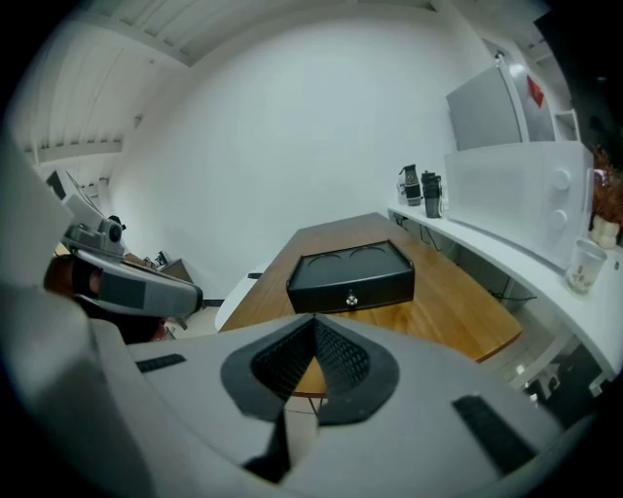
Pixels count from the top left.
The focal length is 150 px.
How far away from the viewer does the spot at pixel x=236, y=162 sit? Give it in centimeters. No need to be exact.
97 cm
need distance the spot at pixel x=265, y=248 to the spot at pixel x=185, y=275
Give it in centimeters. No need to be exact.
128 cm
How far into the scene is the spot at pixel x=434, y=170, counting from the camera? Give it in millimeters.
788 mm
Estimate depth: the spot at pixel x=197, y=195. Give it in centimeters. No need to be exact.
111 cm
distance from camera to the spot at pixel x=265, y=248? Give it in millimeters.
1198 mm
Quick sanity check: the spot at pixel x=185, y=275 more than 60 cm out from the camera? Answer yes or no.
yes
